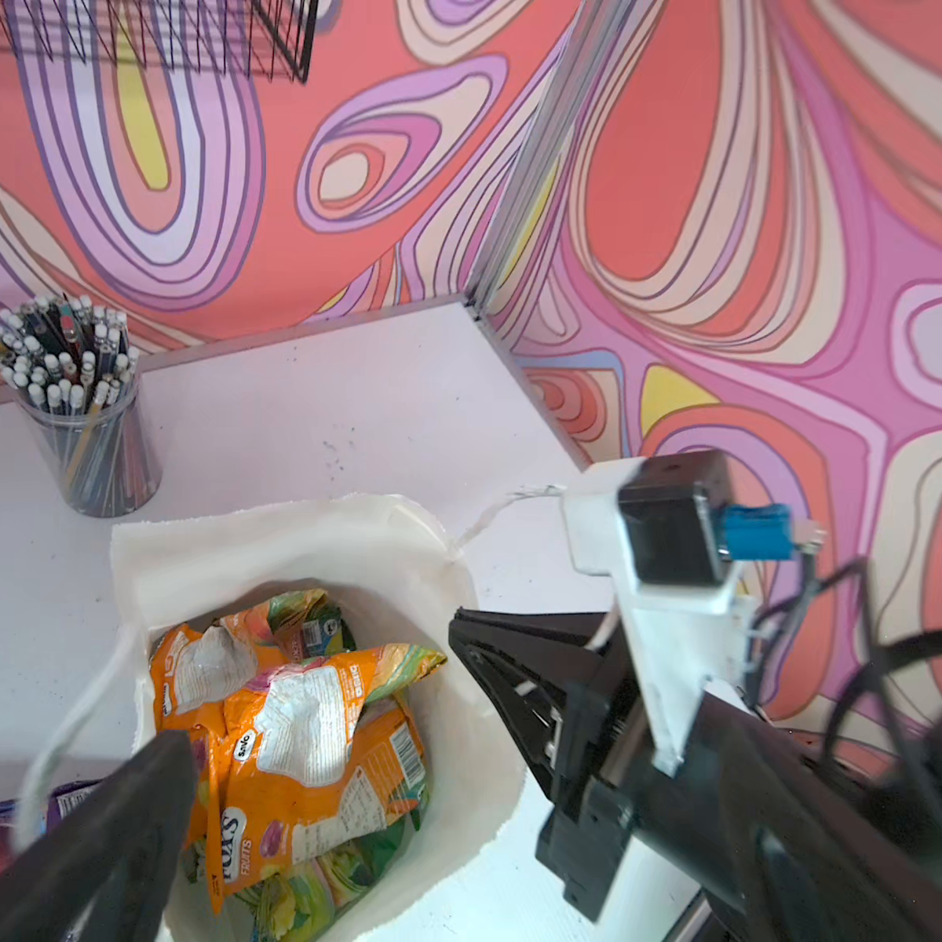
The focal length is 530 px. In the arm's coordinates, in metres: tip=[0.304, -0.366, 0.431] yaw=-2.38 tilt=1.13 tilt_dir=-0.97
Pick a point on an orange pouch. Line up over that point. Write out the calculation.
Orange pouch: pixel (309, 783)
Going straight down, the gripper lands at: (286, 842)
Offset right in the image ≈ 0.006 m
Offset up in the image ≈ 0.024 m
Image right, in the arm's axes = (cos(yaw), sin(yaw)) = (cos(-2.38), sin(-2.38)) = (-0.724, -0.690)
Image up, in the arm's axes = (-sin(yaw), cos(yaw)) = (0.690, -0.724)
Move = offset right · image right + offset up · image up = 0.006 · (-0.724, -0.690) + 0.024 · (0.690, -0.724) = (0.012, -0.022) m
Goal = tip + move = (0.304, -0.366) + (0.012, -0.022) = (0.316, -0.388) m
Distance to move = √(0.012² + (-0.022)²) = 0.025 m
Already lined up (within 0.02 m)? 0.025 ≥ 0.02, so no
